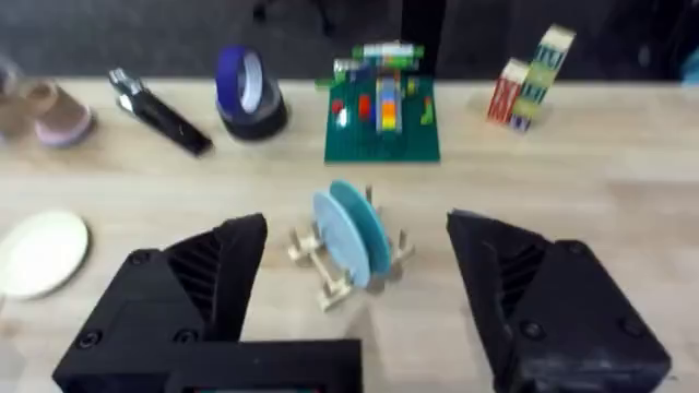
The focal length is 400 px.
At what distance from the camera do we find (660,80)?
5.839ft

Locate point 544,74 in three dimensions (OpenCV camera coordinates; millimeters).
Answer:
(229, -140, 482)

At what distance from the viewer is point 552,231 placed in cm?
48.8

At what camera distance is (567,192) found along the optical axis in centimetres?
51.5

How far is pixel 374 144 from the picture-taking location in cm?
56.6

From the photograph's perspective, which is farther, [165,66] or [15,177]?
[165,66]

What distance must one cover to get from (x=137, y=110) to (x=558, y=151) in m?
0.614

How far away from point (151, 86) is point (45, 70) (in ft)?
5.590

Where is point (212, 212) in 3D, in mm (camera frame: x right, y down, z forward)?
(-186, 28, 524)

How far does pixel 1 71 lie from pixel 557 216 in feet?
2.652

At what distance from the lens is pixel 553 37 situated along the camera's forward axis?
0.458 metres

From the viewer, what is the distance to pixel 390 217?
50.8 centimetres

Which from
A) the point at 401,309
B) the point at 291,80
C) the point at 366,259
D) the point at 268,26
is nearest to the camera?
the point at 366,259

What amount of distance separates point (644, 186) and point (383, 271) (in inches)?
14.58

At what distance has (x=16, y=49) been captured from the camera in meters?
1.946

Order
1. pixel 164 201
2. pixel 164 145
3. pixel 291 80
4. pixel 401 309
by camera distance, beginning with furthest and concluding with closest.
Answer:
pixel 291 80 > pixel 164 145 > pixel 164 201 > pixel 401 309

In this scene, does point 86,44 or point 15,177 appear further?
point 86,44

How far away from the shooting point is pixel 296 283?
0.469 metres

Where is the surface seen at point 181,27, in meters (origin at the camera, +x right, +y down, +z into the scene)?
(-0.852, -0.806, 1.971)

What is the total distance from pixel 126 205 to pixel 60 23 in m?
2.103

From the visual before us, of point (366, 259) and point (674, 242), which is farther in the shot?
point (674, 242)

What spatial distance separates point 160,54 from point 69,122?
59.09 inches

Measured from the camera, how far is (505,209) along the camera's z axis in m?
0.507
